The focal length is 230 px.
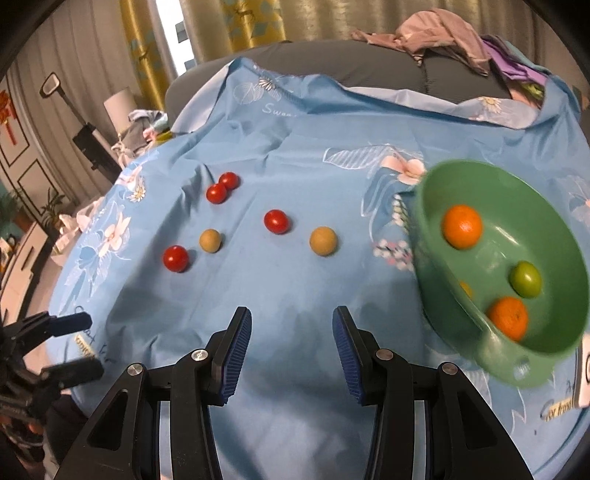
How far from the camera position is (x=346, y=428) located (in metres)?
0.11

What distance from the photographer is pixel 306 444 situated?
0.369 ft

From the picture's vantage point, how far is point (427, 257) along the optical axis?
132 mm

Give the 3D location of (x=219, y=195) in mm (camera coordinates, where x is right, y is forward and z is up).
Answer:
(-101, 291, 79)

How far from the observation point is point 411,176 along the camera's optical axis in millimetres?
242

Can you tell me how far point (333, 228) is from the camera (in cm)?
24.0

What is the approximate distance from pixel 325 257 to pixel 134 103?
49.52 inches

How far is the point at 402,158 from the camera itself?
0.868ft

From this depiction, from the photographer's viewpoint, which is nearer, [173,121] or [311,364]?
[311,364]

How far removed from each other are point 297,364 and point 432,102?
0.57m

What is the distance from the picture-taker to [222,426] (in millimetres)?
119

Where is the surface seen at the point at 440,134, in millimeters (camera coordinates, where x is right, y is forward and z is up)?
(295, 342, 239)

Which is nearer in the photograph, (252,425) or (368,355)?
(368,355)

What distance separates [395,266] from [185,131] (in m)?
0.68

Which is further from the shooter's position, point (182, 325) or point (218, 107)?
point (218, 107)

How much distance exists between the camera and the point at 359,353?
0.08 meters

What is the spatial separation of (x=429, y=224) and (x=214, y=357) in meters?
0.22

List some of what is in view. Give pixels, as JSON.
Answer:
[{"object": "blue flowered cloth", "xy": [295, 147]}, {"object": "green fruit", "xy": [525, 279]}]
